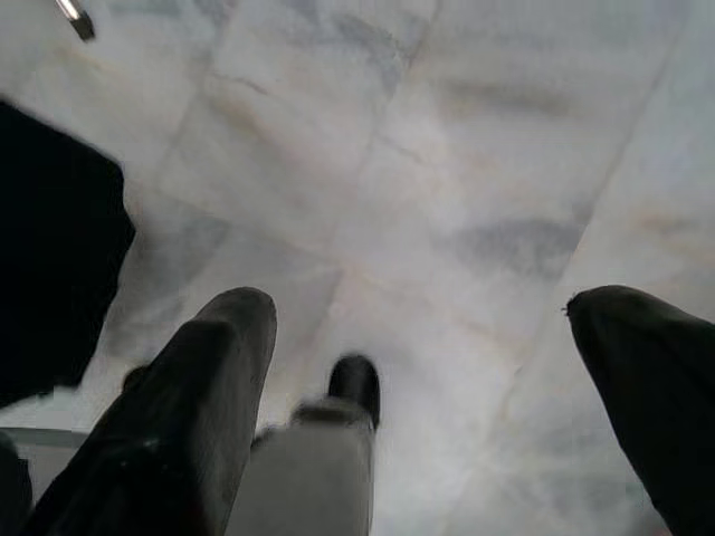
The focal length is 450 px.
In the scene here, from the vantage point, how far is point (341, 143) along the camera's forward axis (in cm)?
65.5

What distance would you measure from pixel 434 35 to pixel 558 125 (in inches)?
8.74

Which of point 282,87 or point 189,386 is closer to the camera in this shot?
point 189,386

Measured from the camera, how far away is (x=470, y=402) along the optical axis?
626mm

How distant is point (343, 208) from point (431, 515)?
44.6cm

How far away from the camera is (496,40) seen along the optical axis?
65.0 cm

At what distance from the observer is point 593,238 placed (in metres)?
0.636

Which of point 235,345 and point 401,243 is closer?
point 235,345

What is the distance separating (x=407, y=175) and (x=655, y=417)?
593mm

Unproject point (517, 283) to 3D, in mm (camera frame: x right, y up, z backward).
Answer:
(223, -30, -631)

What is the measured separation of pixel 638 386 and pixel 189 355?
75 millimetres

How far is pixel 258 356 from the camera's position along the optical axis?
9.0cm

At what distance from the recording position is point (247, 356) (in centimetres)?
8.1

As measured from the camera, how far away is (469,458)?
0.622 metres

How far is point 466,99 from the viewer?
0.650 m

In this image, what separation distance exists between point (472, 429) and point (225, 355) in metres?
0.621

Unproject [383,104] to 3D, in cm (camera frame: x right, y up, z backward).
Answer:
(3.7, 23.0, -65.6)

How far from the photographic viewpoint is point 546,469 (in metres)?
0.614

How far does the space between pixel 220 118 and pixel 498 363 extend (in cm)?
53.5

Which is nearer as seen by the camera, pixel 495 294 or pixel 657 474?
pixel 657 474

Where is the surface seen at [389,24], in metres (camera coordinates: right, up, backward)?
(0.045, 0.349, -0.658)
